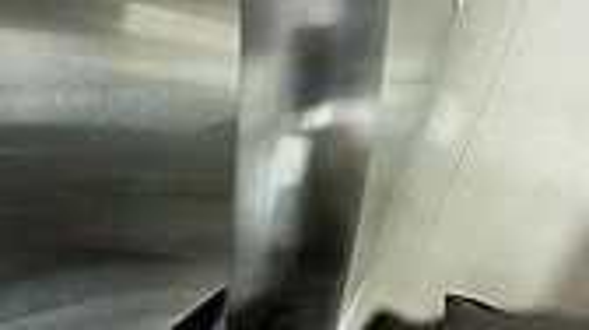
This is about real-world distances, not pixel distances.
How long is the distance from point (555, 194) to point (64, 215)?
0.850 meters

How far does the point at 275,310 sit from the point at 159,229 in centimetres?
11.9

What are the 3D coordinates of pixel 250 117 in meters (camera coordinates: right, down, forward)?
(-0.010, -0.011, 0.076)

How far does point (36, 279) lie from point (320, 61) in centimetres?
16.4

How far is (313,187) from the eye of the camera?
3.00 inches

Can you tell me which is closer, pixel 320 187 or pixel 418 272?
pixel 320 187

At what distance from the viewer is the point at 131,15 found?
5.00 inches

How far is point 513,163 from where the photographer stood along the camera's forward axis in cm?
69.6

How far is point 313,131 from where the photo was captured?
72 millimetres

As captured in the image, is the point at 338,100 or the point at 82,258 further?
the point at 82,258

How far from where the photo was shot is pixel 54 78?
0.119m

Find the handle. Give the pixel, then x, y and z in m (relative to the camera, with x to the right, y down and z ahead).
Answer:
(299, 159), at (0.001, -0.001, 0.074)

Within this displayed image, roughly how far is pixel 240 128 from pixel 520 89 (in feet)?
2.612

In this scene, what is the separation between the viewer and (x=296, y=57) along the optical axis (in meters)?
0.069

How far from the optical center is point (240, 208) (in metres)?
0.082

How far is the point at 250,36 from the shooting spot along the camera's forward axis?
7.2cm

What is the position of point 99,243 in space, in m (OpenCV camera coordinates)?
(-0.097, 0.040, 0.158)

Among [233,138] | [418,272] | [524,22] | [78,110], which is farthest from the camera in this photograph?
[418,272]
